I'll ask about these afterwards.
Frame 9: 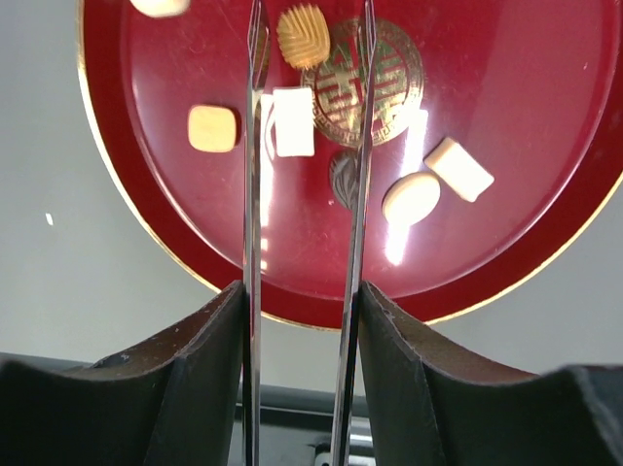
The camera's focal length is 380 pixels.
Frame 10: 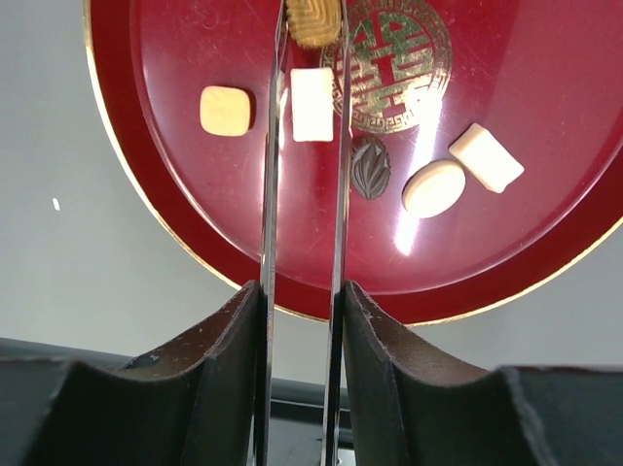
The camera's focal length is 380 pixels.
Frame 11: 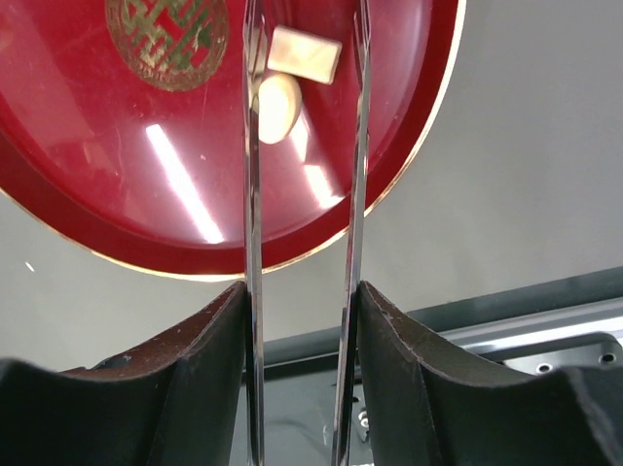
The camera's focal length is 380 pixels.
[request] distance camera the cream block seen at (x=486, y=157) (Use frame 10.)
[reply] That's 20.6 cm.
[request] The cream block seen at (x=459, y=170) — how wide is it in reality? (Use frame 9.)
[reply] About 2.0 cm.
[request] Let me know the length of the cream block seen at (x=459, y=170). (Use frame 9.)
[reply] around 3.8 cm
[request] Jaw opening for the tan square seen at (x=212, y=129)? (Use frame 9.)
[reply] 2.9 cm
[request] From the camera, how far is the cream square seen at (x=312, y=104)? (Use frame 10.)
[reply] 20.0 cm, roughly.
